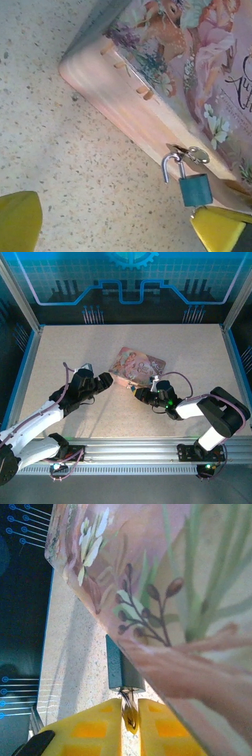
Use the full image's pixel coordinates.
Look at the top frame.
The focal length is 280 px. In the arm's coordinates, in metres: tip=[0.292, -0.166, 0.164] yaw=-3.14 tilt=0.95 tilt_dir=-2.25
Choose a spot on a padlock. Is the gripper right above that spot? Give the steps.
Padlock: at (195, 189)
Spot straight below the gripper: (14, 182)
Error right in the picture ≈ 0.121 m
Error up in the picture ≈ -0.004 m
Picture right, in the arm's axes = (cos(yaw), sin(yaw)) = (cos(-3.14), sin(-3.14)) = (-1.000, -0.002)
Picture up, in the arm's axes = (-sin(yaw), cos(yaw)) = (0.002, -1.000)
Move = error right * picture right + error up * picture up = 0.121 * (-1.000, -0.002) + (-0.004) * (0.002, -1.000) = (-0.121, 0.004) m
Target = tip + move = (0.292, -0.166) + (-0.121, 0.004) = (0.171, -0.162) m
Distance to move = sqrt((-0.121)^2 + 0.004^2) = 0.121 m
Lined up (within 0.02 m)? 0.121 >= 0.02, so no
